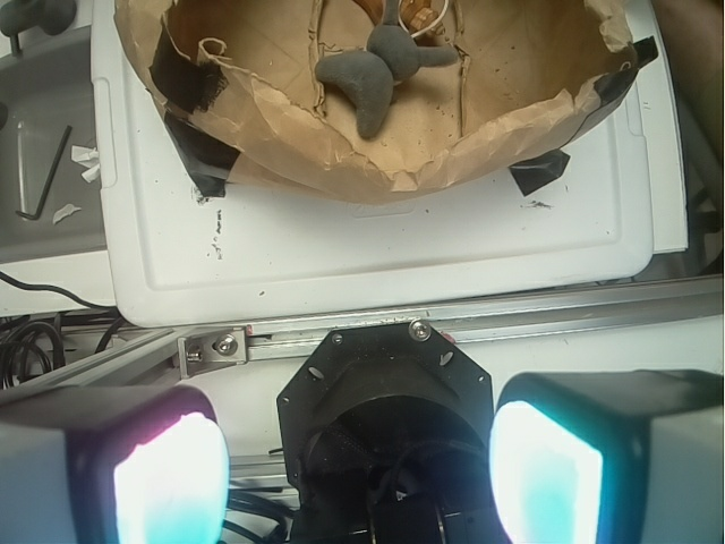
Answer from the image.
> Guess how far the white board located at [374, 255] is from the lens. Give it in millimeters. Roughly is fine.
276
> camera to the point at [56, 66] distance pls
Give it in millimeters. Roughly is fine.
290
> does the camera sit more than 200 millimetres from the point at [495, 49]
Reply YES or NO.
YES
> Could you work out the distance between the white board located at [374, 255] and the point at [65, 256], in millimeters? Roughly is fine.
245
